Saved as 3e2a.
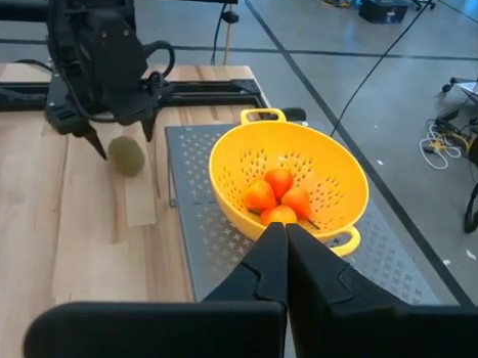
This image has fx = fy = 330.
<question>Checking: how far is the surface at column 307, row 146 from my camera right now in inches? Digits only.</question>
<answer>14.5</answer>
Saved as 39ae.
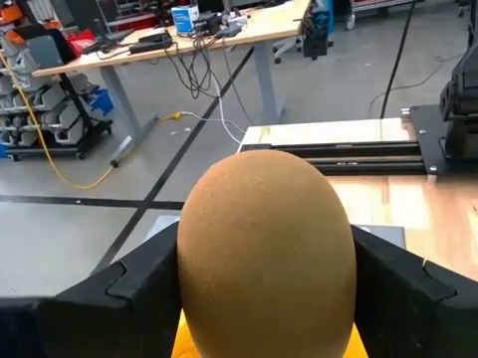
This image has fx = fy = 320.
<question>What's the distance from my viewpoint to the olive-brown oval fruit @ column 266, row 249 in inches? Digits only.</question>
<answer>2.6</answer>
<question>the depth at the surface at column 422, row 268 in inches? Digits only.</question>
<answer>2.8</answer>
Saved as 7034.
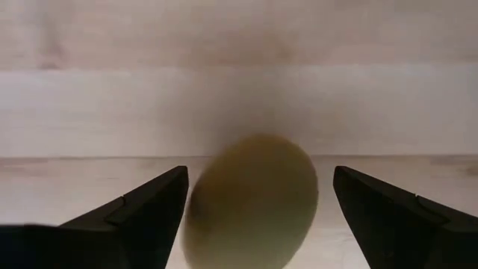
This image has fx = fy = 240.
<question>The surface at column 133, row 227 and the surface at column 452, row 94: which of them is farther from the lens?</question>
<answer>surface at column 452, row 94</answer>
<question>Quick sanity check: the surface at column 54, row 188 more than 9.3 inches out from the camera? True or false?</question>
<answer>False.</answer>
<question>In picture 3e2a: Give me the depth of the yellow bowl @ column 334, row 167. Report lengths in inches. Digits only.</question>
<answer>13.9</answer>
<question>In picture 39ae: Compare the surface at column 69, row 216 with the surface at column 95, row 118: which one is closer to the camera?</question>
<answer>surface at column 69, row 216</answer>
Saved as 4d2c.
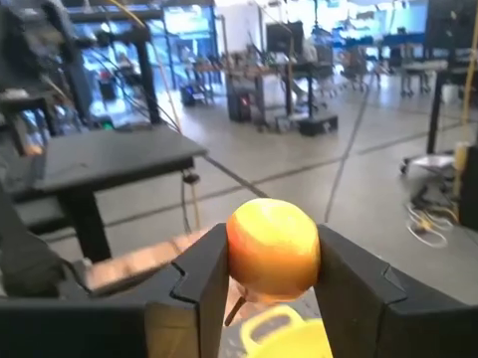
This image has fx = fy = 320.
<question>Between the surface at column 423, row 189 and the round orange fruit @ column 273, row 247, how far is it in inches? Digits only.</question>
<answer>116.3</answer>
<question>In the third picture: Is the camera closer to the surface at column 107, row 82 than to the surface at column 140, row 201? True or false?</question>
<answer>False.</answer>
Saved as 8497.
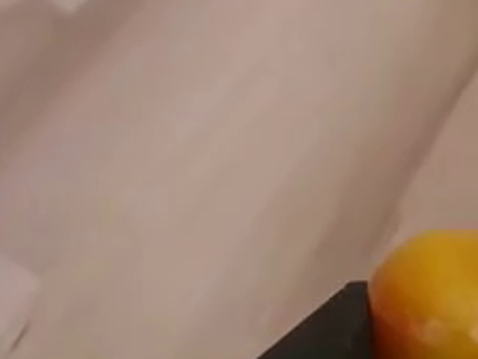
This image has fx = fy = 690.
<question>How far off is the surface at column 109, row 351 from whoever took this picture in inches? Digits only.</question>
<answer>9.7</answer>
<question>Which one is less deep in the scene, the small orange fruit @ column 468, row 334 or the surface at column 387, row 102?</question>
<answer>small orange fruit @ column 468, row 334</answer>
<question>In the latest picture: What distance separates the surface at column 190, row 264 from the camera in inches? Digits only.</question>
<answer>10.2</answer>
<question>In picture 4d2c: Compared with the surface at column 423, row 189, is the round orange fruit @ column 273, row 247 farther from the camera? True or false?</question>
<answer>False.</answer>
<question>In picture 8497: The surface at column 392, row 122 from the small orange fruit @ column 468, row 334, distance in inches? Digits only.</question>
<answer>8.4</answer>
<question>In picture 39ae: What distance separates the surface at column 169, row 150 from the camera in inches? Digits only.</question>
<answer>98.8</answer>
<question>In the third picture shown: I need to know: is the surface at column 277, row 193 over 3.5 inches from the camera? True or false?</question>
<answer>True.</answer>
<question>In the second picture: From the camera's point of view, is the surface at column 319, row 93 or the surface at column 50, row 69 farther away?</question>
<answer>surface at column 319, row 93</answer>
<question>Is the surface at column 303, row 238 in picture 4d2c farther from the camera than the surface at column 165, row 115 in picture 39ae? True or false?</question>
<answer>False.</answer>
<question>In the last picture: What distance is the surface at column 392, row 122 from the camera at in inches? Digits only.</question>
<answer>11.3</answer>
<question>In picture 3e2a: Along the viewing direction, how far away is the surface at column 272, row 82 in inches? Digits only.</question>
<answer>104.2</answer>
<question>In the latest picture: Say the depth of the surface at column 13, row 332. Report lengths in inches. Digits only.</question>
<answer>9.6</answer>
